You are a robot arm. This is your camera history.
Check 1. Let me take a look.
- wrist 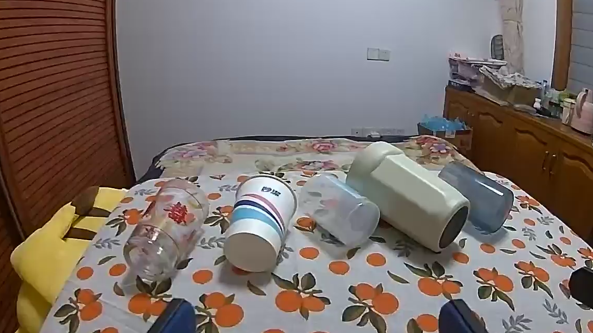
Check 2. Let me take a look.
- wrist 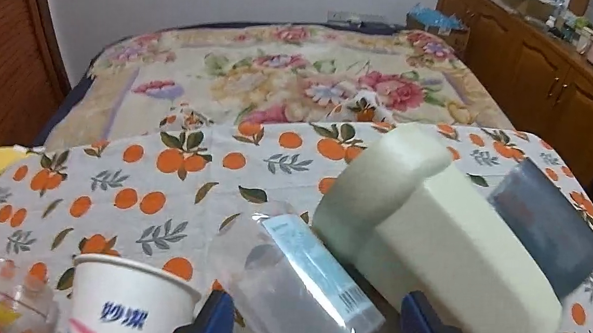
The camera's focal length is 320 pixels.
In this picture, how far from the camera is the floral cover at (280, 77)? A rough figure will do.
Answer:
~33 inches.
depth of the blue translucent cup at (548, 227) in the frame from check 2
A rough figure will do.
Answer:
~7 inches.
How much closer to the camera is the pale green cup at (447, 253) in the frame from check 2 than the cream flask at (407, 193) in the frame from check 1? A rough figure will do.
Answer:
8 inches.
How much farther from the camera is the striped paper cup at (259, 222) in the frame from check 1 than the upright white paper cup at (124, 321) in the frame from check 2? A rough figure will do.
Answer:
7 inches.
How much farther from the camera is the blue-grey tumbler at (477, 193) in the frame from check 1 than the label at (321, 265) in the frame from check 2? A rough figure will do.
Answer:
9 inches.
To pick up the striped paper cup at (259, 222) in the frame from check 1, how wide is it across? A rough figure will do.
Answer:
~2 inches.
